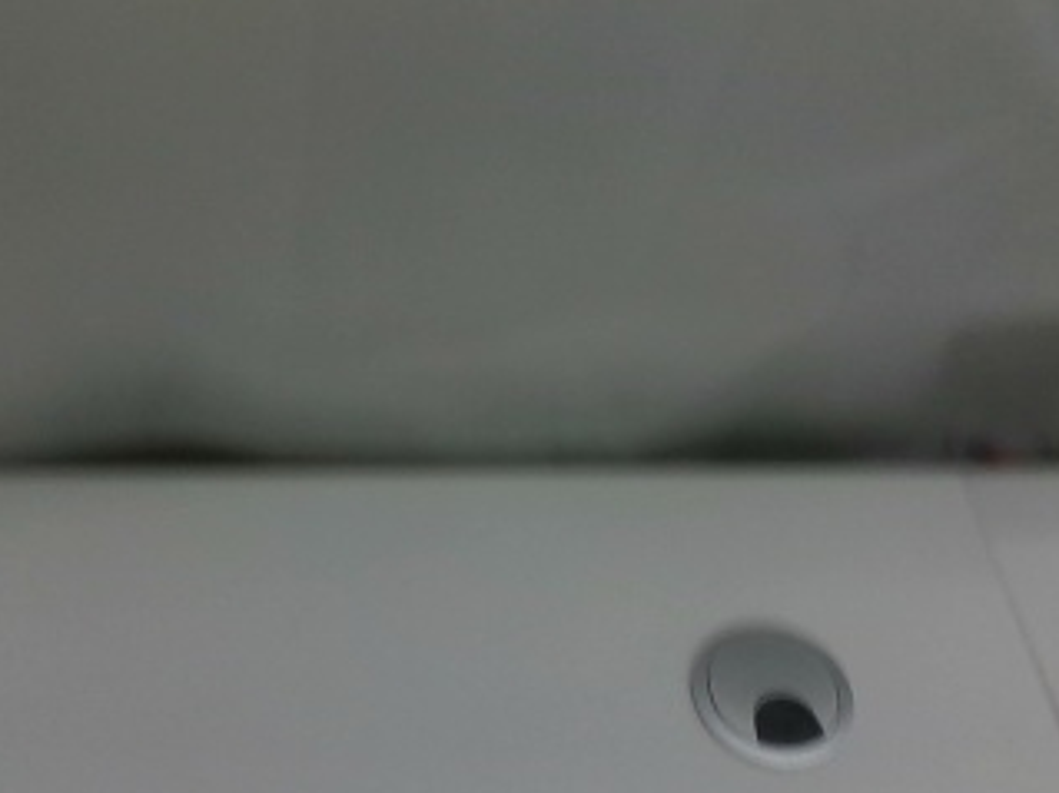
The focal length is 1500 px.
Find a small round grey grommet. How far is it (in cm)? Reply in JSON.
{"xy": [768, 685], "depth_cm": 51.8}
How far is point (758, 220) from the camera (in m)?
0.548
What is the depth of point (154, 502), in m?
0.538
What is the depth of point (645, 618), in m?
0.532
